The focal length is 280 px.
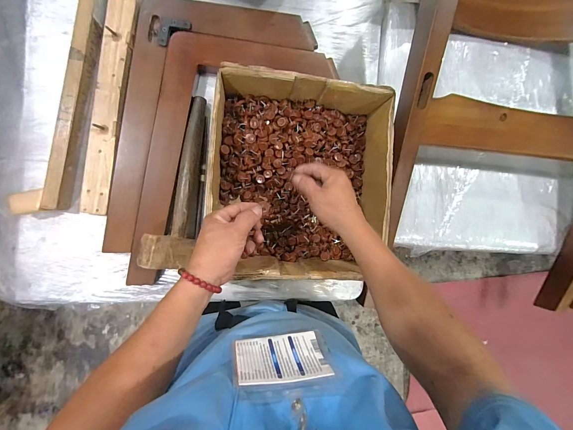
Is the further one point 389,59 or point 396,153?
point 389,59

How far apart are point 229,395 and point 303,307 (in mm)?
326

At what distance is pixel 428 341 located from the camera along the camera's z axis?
32.0 centimetres

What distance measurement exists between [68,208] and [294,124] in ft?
1.39

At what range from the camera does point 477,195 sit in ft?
1.97

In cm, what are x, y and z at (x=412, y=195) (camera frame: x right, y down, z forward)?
(26.3, -4.1, 58.6)

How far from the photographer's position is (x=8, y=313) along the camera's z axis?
3.572ft

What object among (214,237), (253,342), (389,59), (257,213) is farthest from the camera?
(389,59)

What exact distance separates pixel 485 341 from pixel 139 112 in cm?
174.4

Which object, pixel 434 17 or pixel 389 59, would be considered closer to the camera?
pixel 434 17

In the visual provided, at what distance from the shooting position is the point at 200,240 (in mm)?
349

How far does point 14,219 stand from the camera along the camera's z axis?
48.9cm

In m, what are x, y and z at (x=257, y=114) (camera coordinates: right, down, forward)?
(-0.051, -0.174, 0.488)

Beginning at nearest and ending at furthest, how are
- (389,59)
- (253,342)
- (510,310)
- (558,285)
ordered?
(253,342)
(389,59)
(558,285)
(510,310)

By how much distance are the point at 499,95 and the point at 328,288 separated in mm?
549

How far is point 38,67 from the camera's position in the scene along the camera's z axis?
481mm

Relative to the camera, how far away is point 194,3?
494mm

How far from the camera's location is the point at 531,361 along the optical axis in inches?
58.00

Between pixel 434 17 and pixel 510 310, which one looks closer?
pixel 434 17

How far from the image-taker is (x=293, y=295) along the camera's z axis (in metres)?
0.56

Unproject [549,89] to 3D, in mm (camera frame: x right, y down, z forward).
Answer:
(581, -276, 622)

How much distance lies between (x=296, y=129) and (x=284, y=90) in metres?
0.07

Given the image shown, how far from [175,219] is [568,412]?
2.30 m
